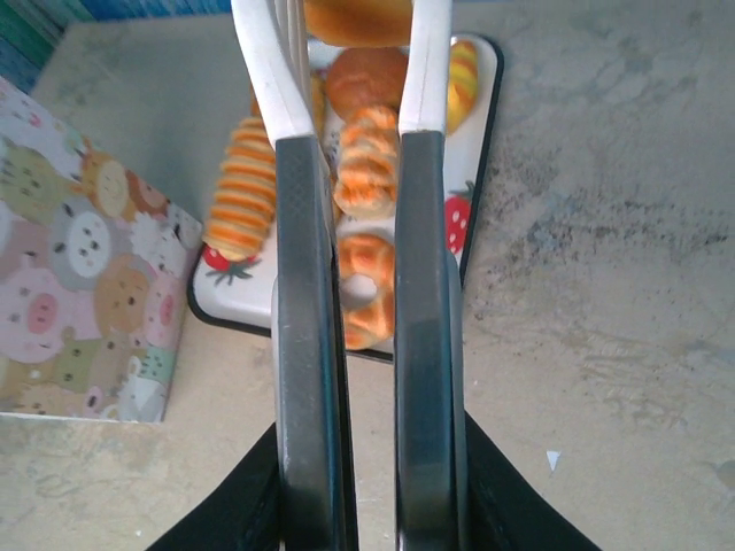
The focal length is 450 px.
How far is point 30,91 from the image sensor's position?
0.727 meters

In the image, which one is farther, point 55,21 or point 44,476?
point 55,21

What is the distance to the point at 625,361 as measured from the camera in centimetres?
34.0

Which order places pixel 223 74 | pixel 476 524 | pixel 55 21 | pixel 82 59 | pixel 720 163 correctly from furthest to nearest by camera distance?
pixel 55 21
pixel 82 59
pixel 223 74
pixel 720 163
pixel 476 524

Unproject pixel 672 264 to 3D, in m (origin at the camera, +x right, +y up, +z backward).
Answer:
(0.243, 0.007, -0.356)

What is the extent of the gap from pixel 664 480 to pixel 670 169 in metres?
0.251

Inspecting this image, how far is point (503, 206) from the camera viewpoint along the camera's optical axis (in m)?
0.411

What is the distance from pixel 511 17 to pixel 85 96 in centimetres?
57.6

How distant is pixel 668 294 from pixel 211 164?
473mm

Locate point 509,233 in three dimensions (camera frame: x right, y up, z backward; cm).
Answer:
(12.6, 3.5, -40.0)

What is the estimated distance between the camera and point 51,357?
310 millimetres

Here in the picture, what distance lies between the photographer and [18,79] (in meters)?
0.710

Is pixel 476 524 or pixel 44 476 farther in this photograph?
pixel 44 476

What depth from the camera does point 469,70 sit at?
0.432 metres

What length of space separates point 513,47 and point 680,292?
0.296 meters

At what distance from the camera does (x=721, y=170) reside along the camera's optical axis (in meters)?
0.373

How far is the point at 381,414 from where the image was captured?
37.1 cm
